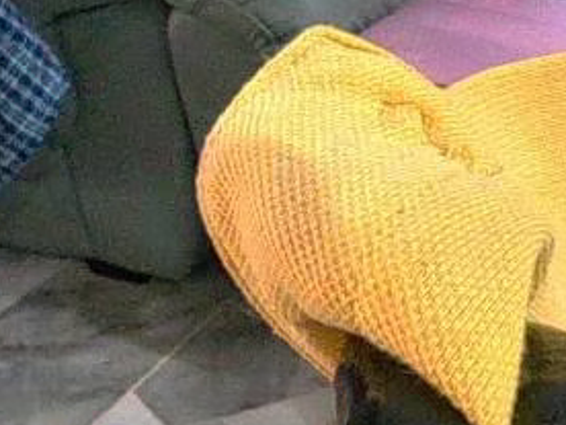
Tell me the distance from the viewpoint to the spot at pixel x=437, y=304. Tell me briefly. The depth is 2.8 in.
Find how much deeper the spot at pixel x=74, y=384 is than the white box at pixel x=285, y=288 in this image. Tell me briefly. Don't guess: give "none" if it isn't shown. none
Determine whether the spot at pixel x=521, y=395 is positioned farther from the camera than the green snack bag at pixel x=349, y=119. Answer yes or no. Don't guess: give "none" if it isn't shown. none
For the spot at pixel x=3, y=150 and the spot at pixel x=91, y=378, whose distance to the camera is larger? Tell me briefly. The spot at pixel x=91, y=378 is more distant.
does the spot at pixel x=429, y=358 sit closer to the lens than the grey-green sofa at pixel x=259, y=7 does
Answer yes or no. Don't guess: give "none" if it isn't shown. Yes.
